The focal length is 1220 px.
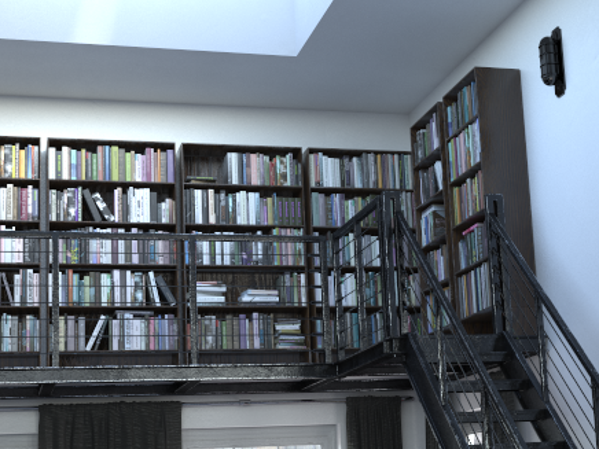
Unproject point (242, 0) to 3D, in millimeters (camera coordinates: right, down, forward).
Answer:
(-367, -1455, 8017)

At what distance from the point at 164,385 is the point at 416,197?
214 cm

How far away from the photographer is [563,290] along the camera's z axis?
666 cm

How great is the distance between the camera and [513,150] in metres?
7.16

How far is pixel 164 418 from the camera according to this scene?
8206 millimetres

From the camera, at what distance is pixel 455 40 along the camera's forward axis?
7836mm

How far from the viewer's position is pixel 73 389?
26.7 ft

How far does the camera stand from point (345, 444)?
856cm

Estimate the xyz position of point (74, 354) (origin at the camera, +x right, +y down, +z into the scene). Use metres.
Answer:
(-1.48, 0.87, 8.12)

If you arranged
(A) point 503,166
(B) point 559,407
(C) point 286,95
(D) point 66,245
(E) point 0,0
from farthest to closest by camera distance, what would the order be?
(C) point 286,95, (D) point 66,245, (E) point 0,0, (A) point 503,166, (B) point 559,407

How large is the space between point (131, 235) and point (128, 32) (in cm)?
129

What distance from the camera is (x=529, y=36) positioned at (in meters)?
7.18

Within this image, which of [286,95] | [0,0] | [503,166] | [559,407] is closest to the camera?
[559,407]

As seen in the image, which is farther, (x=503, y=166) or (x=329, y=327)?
(x=329, y=327)

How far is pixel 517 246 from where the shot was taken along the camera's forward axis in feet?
23.0

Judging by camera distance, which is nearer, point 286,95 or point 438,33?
point 438,33

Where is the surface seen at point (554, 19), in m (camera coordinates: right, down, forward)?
(1.44, -1.15, 6.86)

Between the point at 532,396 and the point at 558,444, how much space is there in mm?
429

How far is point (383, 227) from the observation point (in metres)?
6.81

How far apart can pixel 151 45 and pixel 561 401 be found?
3376 mm

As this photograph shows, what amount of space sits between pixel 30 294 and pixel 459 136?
2.96m

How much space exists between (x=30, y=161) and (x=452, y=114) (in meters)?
2.82
